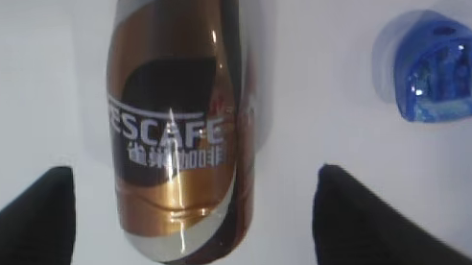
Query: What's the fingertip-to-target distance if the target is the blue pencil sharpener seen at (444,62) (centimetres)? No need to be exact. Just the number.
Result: 12
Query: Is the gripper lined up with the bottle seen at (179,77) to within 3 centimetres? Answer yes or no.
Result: yes
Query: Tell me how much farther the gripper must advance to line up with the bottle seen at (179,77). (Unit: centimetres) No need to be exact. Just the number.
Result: 4
